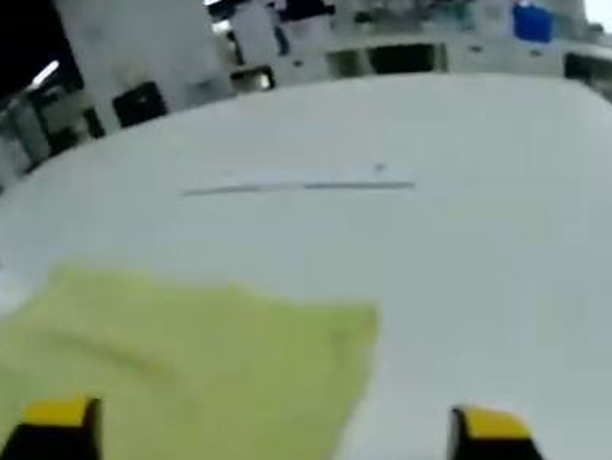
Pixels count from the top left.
The distance from the camera to pixel (118, 293) is 271 millimeters.
For pixel (129, 454) versus pixel (522, 113), the deeper object is pixel (522, 113).
The real-world distance between pixel (400, 39) and pixel (522, 113) is approximately 1895 millimeters.
